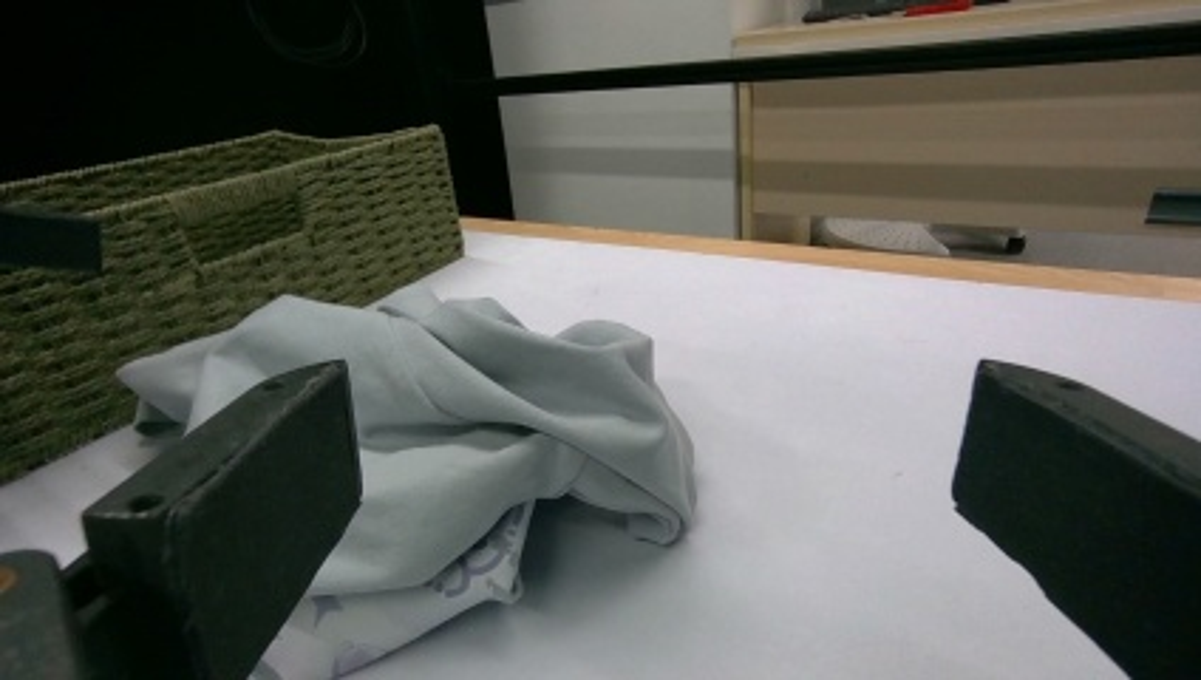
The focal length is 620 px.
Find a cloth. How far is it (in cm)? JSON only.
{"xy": [511, 417], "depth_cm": 20.2}
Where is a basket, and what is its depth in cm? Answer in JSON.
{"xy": [281, 182], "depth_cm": 42.3}
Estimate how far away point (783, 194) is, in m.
1.542
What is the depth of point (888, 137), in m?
1.358
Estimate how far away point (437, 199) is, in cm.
54.3
